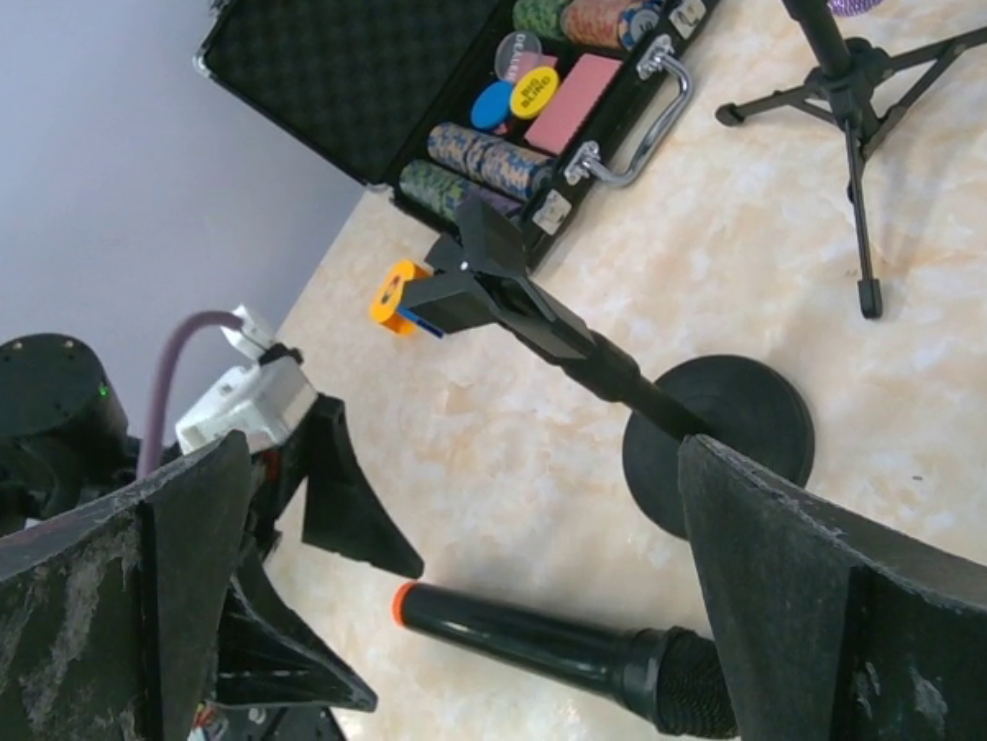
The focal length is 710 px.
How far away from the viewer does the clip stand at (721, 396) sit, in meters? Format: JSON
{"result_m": 0.402}
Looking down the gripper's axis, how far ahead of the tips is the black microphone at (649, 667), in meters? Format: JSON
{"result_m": 0.023}
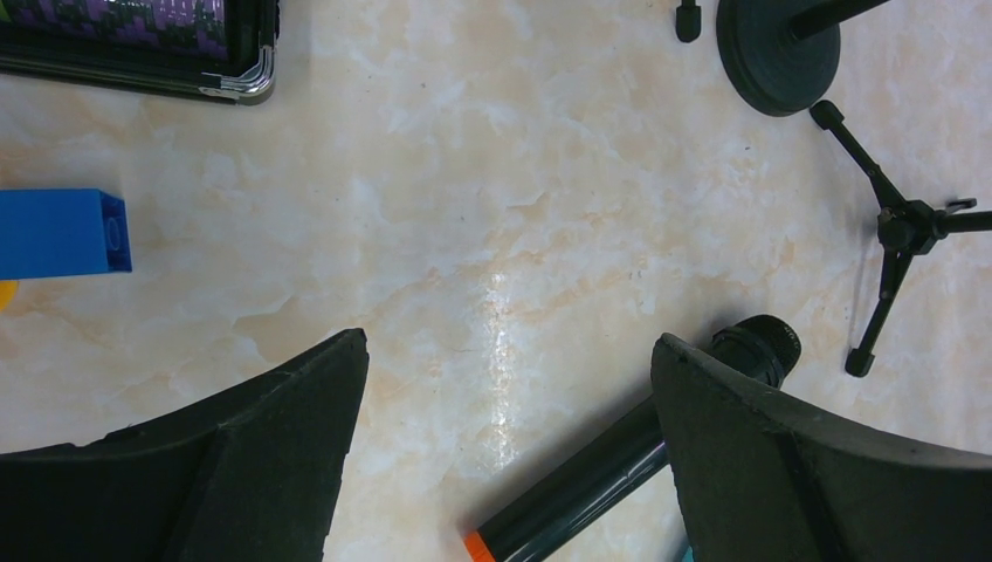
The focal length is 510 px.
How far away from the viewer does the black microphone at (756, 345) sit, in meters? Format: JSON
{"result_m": 0.311}
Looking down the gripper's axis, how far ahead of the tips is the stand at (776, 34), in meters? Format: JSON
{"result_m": 0.272}
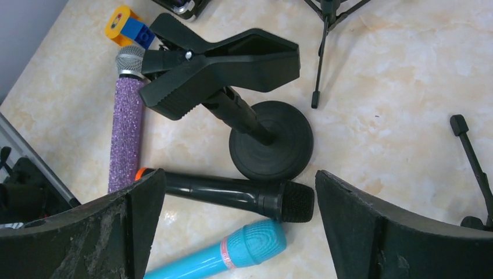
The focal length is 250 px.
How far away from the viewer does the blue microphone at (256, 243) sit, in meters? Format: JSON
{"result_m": 0.272}
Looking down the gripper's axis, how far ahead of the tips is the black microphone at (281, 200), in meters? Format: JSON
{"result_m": 0.044}
